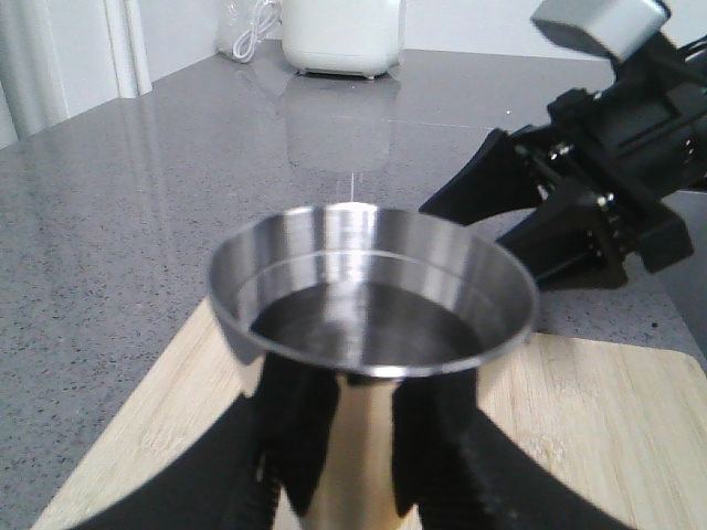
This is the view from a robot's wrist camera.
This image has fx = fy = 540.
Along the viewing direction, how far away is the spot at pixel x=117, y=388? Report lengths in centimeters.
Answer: 28.3
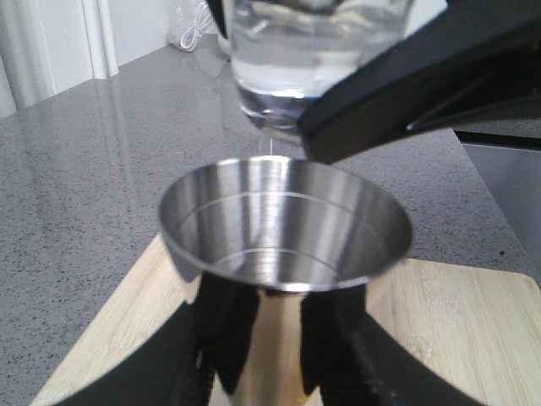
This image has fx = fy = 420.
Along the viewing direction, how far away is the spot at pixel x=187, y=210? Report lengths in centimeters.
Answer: 8.8
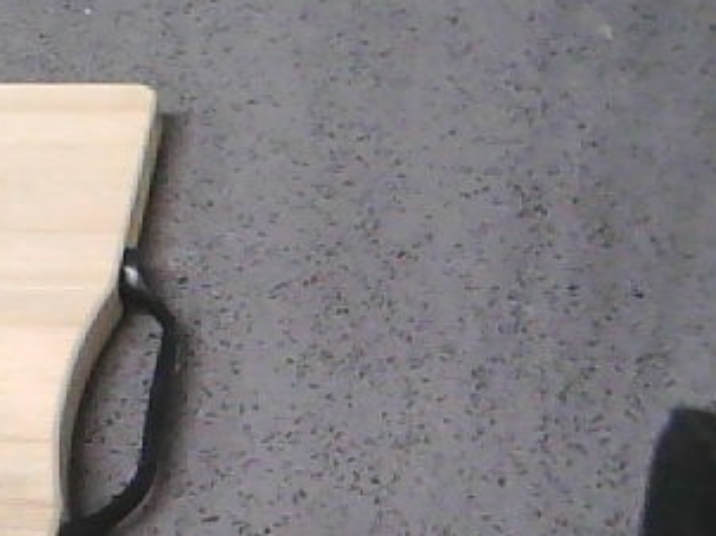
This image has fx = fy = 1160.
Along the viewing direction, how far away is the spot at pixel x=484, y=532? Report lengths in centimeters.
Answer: 31.9
